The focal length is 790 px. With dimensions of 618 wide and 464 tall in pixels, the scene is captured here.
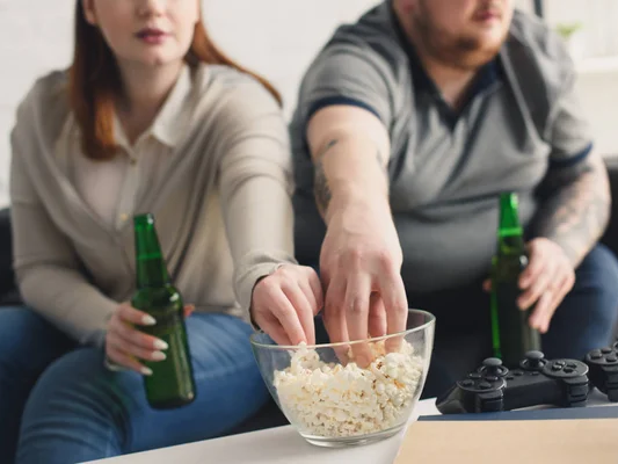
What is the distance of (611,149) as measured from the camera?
296 centimetres

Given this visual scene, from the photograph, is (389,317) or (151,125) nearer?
(389,317)

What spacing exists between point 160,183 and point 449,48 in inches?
21.3

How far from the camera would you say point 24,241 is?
1353 mm

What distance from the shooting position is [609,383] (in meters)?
0.71

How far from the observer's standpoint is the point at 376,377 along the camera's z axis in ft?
2.16

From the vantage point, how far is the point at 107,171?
1311 mm

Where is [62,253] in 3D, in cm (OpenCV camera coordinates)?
(-42, 4, 135)

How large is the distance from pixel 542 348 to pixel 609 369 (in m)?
0.61

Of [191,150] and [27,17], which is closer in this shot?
[191,150]

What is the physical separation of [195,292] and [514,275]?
51 centimetres

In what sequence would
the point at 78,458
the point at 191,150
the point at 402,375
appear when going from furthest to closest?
the point at 191,150 > the point at 78,458 > the point at 402,375

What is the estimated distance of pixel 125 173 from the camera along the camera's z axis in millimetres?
1295

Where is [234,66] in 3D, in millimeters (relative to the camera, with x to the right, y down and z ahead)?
(-131, -292, 1397)

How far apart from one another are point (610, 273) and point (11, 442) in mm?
1012

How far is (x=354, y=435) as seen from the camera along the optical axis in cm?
67

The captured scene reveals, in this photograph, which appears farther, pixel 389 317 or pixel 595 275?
pixel 595 275

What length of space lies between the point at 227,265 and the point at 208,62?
370mm

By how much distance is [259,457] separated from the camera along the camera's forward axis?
2.27 ft

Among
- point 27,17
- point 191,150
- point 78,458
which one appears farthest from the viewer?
point 27,17

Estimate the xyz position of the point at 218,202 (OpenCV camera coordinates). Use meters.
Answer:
(-0.15, -0.05, 1.28)

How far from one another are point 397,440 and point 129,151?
0.78 meters

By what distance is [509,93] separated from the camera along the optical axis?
4.55 feet
